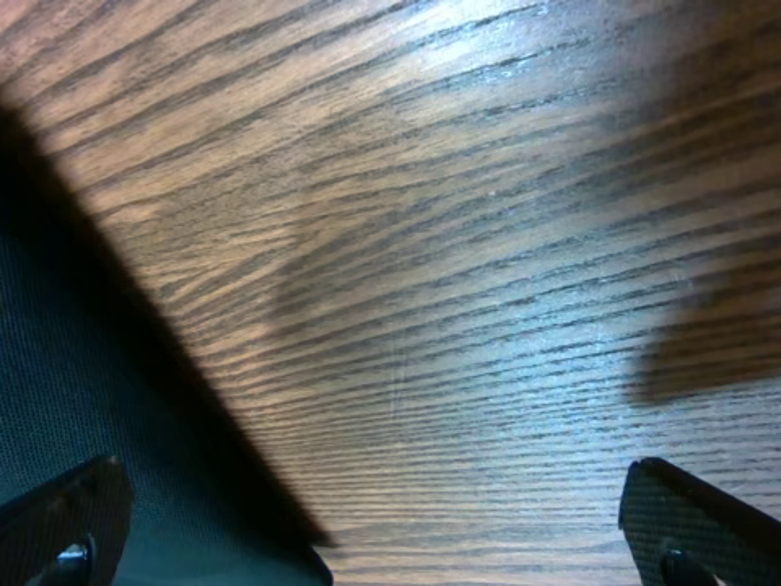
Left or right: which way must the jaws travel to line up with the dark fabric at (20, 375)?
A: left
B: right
A
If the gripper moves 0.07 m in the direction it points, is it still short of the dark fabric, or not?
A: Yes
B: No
B
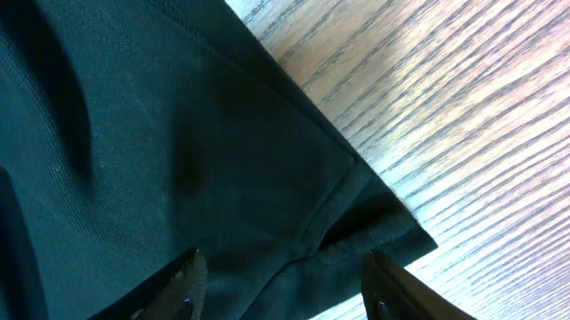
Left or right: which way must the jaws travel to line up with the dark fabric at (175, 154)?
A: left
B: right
A
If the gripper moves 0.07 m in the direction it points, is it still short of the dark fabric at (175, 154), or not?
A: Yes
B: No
B
